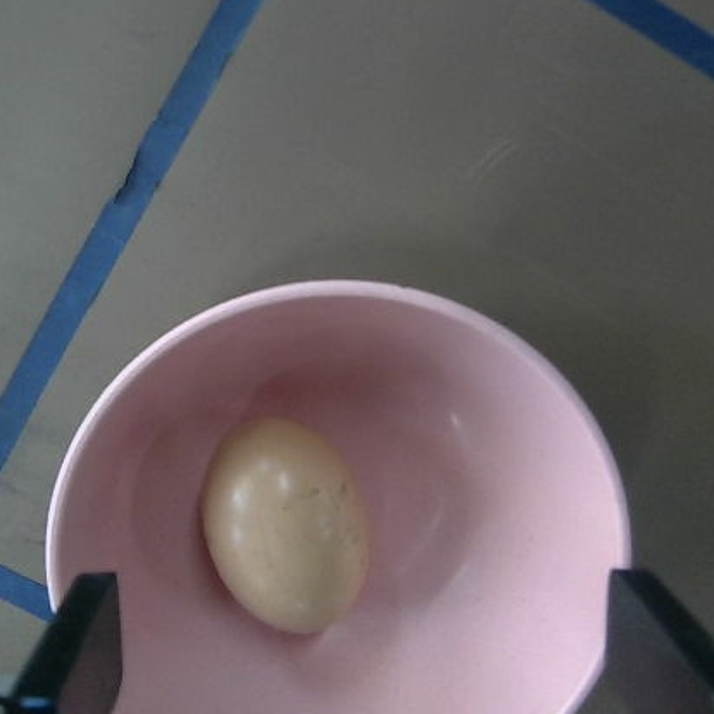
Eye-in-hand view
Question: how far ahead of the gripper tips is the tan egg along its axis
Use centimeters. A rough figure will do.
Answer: 5

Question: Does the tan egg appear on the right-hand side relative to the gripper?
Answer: Nope

